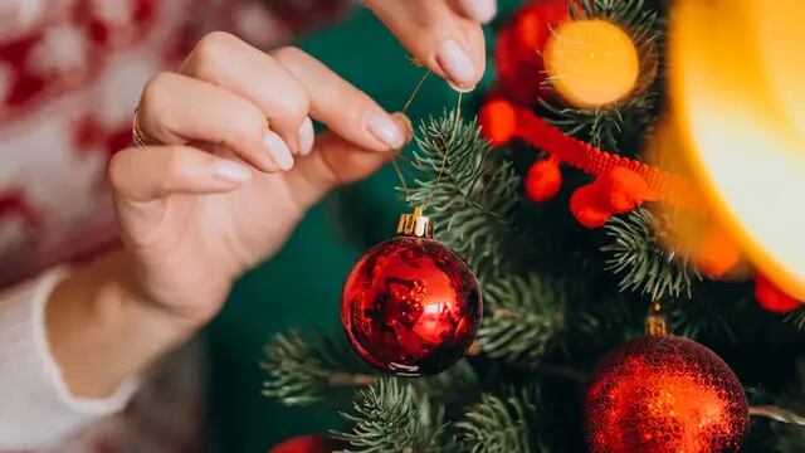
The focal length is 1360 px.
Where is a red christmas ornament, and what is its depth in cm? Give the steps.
Location: (411, 302)
Edges: (409, 375), (418, 208)
Apparent span = sqrt((418 - 409)^2 + (375 - 208)^2) = 167 px
True span: about 6.7 cm
Distance from the camera = focal length * true span / apparent span = 1360 * 6.7 / 167 = 54.6 cm
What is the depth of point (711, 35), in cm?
52.3
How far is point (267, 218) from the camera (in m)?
0.712
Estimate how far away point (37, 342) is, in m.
0.769
